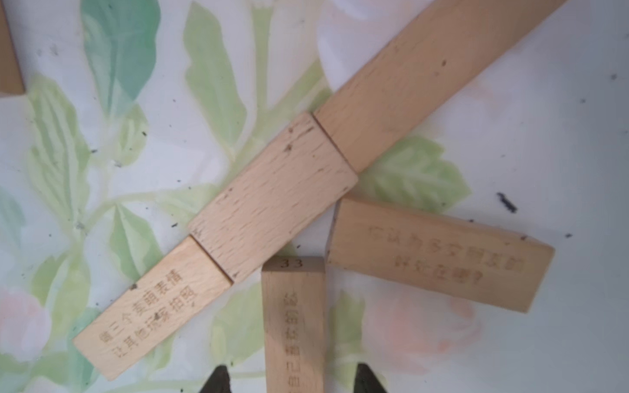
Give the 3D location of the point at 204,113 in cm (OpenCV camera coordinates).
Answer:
(-4.4, -3.0, 11.4)

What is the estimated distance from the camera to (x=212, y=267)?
11.2 centimetres

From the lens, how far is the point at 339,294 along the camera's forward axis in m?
0.130

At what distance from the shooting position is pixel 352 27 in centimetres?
10.7

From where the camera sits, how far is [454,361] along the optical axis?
13.6 centimetres

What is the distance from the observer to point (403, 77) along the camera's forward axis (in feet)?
0.323

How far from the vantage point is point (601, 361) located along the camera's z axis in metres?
0.135

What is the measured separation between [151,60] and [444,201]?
0.126m

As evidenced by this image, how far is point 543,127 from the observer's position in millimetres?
115

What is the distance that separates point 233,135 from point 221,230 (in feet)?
0.117

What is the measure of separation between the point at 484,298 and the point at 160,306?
12.9cm

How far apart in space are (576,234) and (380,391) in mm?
102

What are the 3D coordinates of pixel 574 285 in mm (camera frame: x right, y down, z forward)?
(106, 34, 128)

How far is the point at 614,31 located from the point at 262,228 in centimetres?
13.5

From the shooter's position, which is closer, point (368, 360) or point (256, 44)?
point (256, 44)

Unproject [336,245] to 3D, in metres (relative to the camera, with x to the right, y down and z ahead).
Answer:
(0.008, 0.017, 0.110)

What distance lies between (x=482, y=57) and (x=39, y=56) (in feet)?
0.538

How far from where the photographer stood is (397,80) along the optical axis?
9.9 centimetres

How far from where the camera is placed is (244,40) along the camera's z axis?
108 mm

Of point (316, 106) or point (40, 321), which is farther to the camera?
point (40, 321)

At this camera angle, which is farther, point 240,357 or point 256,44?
point 240,357
